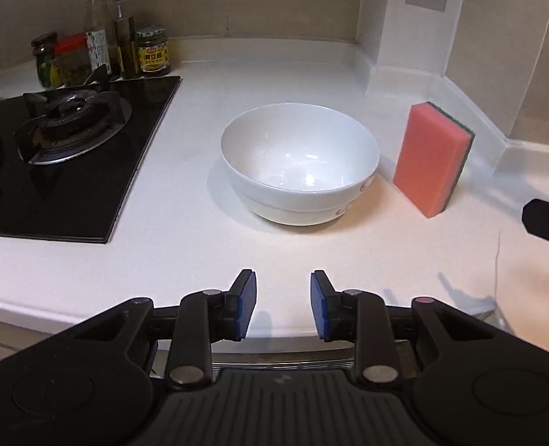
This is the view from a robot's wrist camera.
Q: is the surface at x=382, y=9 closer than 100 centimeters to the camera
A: Yes
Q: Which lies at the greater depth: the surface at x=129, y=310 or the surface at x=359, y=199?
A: The surface at x=359, y=199 is further.
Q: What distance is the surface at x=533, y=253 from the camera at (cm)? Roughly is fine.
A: About 31 centimeters.
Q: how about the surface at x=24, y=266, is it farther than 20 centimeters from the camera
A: Yes
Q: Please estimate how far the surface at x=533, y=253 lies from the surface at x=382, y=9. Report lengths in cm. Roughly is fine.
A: My estimate is 47 centimeters.
